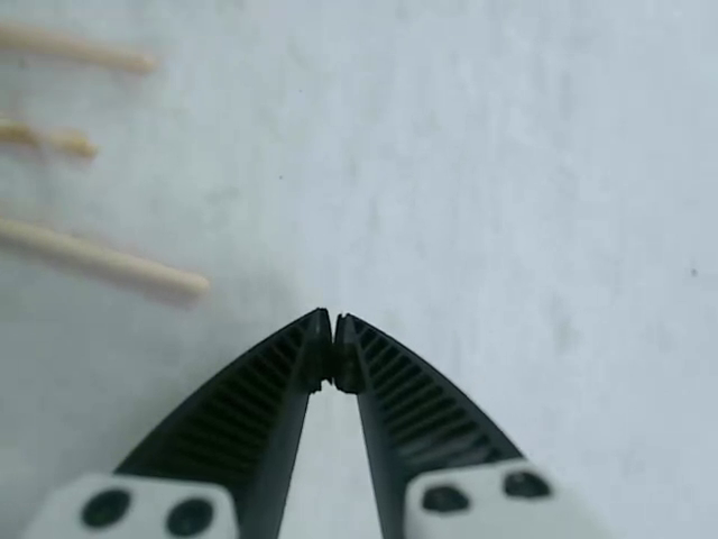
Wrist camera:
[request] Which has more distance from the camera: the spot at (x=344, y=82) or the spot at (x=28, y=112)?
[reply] the spot at (x=344, y=82)
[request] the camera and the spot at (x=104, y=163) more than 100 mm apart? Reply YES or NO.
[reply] YES
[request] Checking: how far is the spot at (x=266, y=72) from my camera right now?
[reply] 174 mm
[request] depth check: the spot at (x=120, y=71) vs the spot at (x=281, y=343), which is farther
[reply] the spot at (x=120, y=71)
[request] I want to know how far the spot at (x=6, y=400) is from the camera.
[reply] 142 mm
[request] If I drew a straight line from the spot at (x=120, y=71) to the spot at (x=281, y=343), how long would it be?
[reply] 108 mm
